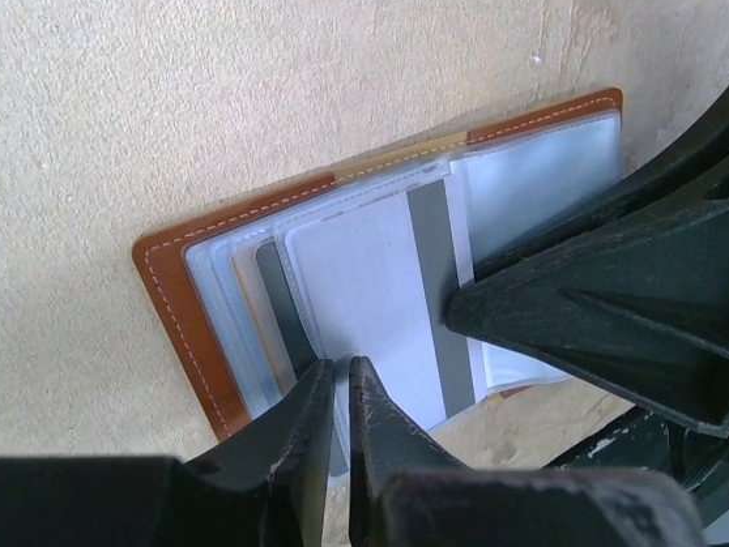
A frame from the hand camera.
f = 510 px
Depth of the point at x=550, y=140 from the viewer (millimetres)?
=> 164mm
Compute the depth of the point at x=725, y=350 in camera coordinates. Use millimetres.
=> 125mm
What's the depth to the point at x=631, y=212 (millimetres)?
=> 144mm
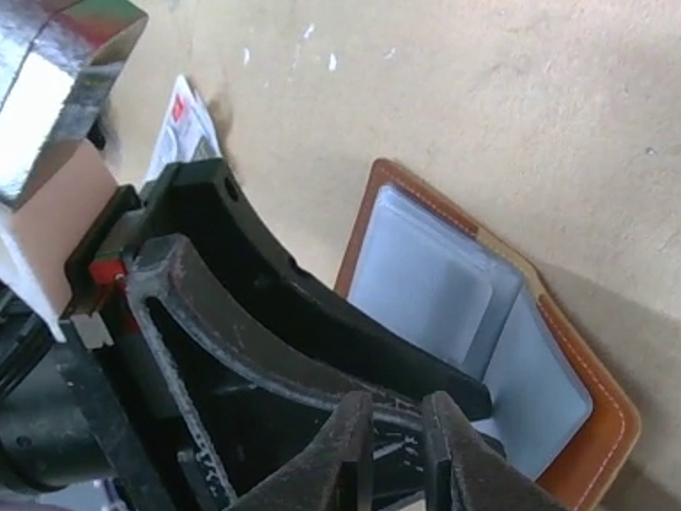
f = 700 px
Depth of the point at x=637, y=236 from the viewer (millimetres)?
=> 197mm
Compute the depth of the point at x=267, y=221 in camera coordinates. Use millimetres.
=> 361mm
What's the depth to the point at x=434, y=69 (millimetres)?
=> 257mm
